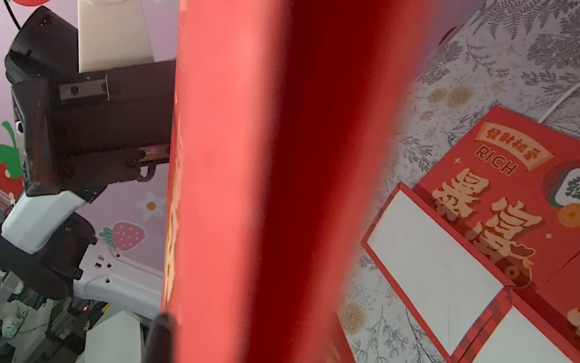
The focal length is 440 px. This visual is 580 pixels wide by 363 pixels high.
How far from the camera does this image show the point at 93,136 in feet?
0.828

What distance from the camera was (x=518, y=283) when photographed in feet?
1.860

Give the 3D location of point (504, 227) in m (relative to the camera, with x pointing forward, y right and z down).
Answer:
(0.608, 0.237, 0.040)

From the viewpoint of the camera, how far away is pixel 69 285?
55.2cm

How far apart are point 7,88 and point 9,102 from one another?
0.023 meters

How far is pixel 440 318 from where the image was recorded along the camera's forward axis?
596mm

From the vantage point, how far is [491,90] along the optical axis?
0.724 m

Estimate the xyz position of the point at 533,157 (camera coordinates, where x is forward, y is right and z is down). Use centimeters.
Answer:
(62.5, 28.2, -3.6)

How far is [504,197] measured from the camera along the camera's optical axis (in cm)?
62.4

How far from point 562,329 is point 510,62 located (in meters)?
0.363

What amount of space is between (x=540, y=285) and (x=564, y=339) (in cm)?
6.7

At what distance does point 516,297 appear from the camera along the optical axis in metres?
0.533

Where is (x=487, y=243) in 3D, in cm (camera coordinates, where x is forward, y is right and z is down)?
(61.2, 22.0, 5.9)

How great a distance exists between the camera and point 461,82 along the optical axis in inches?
30.46

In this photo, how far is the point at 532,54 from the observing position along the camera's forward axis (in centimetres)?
71.3

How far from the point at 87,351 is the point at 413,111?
800mm
